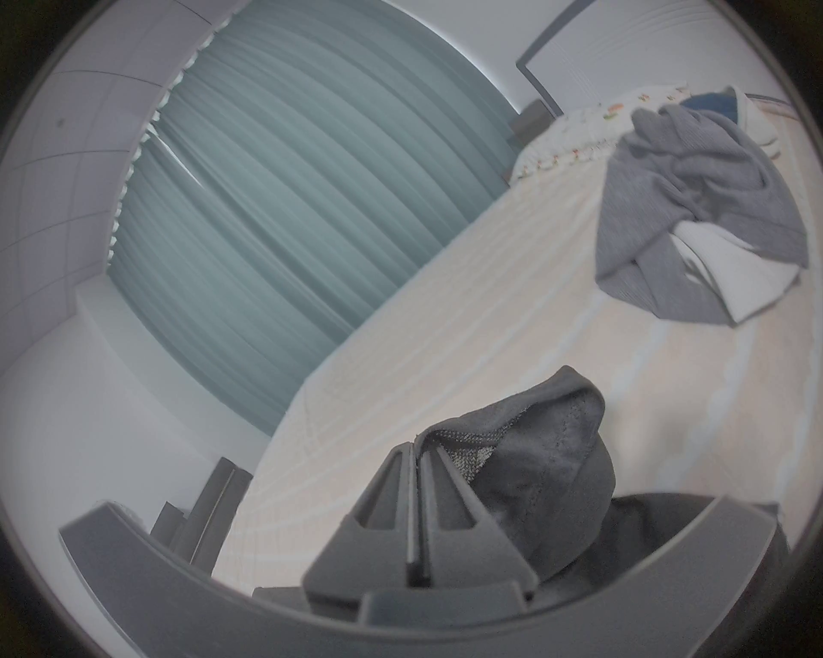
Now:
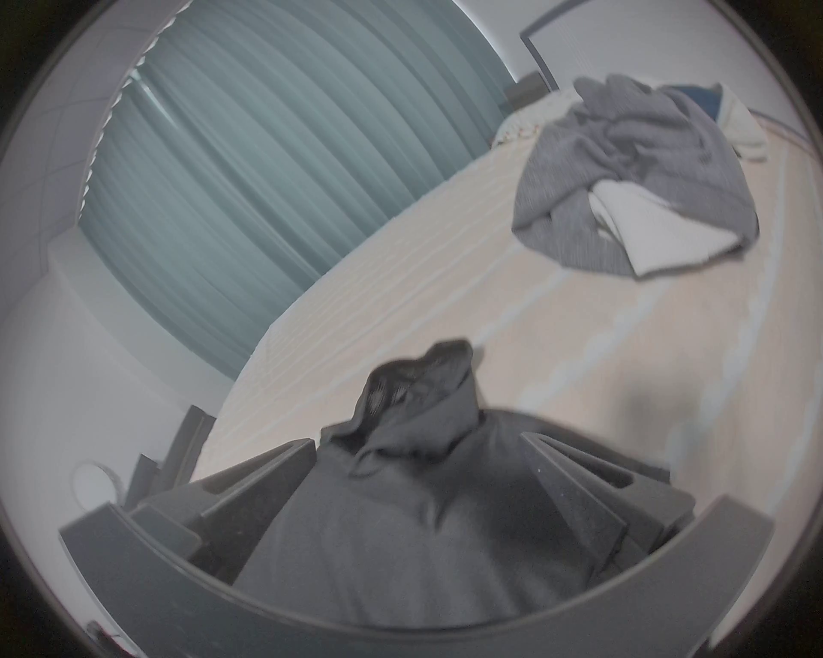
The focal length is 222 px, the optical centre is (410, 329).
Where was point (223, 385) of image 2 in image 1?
[255, 438]
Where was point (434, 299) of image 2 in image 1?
[519, 364]
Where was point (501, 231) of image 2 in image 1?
[573, 279]
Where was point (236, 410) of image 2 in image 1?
[277, 475]
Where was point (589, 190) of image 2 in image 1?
[671, 233]
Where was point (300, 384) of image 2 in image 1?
[359, 461]
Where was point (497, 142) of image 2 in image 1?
[515, 177]
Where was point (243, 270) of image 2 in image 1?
[275, 325]
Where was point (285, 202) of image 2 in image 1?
[314, 258]
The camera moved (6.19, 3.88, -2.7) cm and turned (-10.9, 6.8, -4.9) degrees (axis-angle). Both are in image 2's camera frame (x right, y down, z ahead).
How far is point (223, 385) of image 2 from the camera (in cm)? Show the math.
Match in image 1: (255, 438)
Lens distortion: too large to triangulate
Estimated depth: about 182.1 cm
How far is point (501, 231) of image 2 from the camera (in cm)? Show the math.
Match in image 1: (573, 279)
Lens distortion: too large to triangulate
Estimated depth: about 28.0 cm
